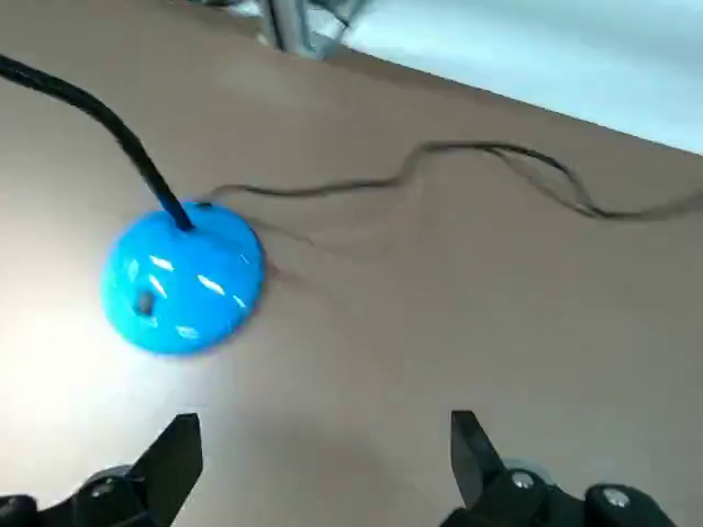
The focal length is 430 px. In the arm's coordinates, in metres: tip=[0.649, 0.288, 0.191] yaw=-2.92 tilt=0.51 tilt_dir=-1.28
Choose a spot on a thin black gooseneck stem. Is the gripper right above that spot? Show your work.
Thin black gooseneck stem: at (20, 74)
Where the gripper would land: (353, 427)
Gap right in the image ≈ -0.166 m
Gap up in the image ≈ 0.173 m
Image right, in the arm's axes = (cos(yaw), sin(yaw)) = (cos(-2.92), sin(-2.92)) = (-0.976, -0.220)
Image up, in the arm's axes = (-sin(yaw), cos(yaw)) = (0.220, -0.976)
Move = gap right × image right + gap up × image up = -0.166 × (-0.976, -0.220) + 0.173 × (0.220, -0.976) = (0.200, -0.132) m
Goal = tip + move = (0.649, 0.288) + (0.200, -0.132) = (0.849, 0.156) m
Length of the move = √(0.200² + (-0.132)²) = 0.240 m
Lined up (within 0.02 m)? 0.240 ≥ 0.02, so no
